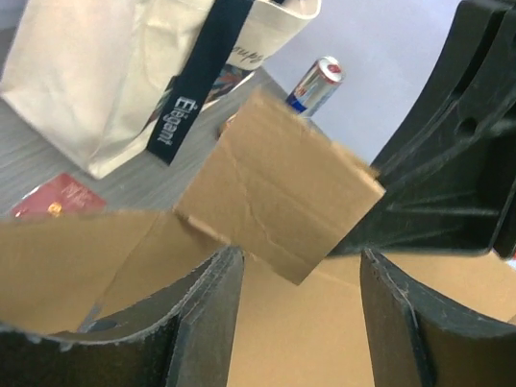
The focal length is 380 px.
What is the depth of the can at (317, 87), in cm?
58.2
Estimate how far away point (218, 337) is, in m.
0.110
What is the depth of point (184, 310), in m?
0.083
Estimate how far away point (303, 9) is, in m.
0.423
